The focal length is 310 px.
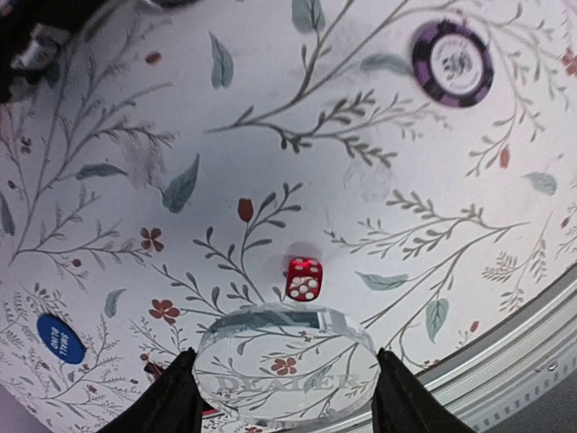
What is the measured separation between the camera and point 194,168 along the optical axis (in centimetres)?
13.8

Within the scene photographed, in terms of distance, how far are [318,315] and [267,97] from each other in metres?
0.090

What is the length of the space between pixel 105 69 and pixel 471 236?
0.206 metres

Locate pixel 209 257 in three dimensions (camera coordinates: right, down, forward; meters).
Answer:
(-0.039, 0.023, 0.152)

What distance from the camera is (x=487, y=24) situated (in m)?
0.107

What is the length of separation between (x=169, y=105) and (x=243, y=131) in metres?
0.038

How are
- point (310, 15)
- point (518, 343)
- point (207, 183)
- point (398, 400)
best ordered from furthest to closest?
1. point (518, 343)
2. point (207, 183)
3. point (310, 15)
4. point (398, 400)

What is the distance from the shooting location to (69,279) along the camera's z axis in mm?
164

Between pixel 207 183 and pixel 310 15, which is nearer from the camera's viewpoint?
pixel 310 15

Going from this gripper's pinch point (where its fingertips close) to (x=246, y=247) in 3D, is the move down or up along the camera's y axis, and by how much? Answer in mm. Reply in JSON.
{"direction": "up", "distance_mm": 35}

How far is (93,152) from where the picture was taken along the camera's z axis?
5.40 inches

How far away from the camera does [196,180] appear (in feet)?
0.458

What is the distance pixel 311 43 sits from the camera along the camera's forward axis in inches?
4.63

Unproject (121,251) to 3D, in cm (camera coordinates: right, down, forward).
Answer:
(-9.2, 2.2, 15.4)

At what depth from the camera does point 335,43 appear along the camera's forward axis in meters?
0.117

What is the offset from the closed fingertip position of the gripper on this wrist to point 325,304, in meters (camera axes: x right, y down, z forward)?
(0.020, -0.003, 0.063)

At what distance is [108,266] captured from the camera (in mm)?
158

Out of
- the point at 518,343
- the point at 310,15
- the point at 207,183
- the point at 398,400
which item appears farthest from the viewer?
the point at 518,343

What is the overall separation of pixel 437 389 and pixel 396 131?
0.595ft

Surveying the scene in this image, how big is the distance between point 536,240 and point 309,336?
153 mm

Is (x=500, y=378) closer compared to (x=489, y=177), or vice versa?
(x=489, y=177)

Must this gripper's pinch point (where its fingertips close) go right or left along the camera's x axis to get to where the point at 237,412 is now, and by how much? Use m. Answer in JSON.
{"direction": "left", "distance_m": 0.018}

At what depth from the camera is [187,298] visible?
0.161 metres

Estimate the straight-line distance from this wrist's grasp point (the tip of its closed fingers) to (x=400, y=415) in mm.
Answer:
41

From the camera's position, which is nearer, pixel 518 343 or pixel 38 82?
pixel 38 82

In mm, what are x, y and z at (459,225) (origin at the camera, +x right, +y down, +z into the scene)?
(88, 7, 139)

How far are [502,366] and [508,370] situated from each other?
0.40 inches
